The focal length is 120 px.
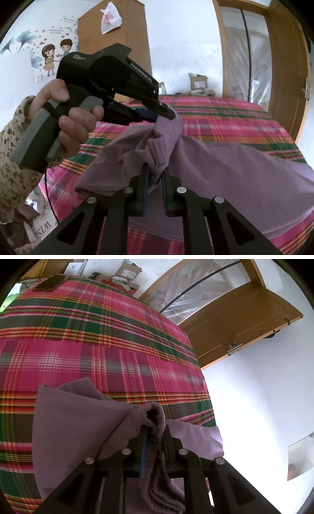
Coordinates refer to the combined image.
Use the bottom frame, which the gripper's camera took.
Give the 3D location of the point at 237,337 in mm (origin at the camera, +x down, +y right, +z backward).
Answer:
(-558, 775, -846)

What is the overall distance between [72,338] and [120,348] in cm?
10.6

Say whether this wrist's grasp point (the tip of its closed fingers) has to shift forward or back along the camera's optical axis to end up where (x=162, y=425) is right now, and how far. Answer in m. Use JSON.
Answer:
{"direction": "back", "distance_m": 0.023}

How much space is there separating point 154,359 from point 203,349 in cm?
108.7

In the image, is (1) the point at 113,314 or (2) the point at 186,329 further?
(2) the point at 186,329

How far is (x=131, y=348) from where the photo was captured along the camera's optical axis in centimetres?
25.8

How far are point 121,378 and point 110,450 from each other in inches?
5.36

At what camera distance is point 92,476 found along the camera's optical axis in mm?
49

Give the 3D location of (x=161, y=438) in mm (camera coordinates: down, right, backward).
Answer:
(36, 6, -101)

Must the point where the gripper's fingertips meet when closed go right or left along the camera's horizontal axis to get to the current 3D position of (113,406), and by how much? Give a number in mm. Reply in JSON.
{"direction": "left", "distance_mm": 50}

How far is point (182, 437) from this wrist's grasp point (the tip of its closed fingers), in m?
0.12

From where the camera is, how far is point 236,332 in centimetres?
86.6

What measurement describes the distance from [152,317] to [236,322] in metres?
1.10

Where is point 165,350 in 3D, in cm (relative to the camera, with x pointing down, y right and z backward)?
(-14.4, 3.1, -36.0)

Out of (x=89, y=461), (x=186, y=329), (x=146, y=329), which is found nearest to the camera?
(x=89, y=461)

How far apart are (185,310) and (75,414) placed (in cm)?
197.3

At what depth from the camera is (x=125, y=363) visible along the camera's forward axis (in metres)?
0.23

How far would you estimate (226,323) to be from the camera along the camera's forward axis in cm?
97.4

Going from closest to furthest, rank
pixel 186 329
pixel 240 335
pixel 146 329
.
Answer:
pixel 146 329 < pixel 240 335 < pixel 186 329

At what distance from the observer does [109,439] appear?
11.9cm

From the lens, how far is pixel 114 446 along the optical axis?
0.12 meters

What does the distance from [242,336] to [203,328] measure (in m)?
0.57

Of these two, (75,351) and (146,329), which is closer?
(75,351)

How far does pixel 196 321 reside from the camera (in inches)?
54.71

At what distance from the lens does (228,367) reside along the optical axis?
1.19m

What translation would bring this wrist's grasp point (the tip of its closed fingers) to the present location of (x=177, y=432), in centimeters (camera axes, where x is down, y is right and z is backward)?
(3.4, 4.2, -9.0)

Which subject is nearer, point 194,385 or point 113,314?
point 113,314
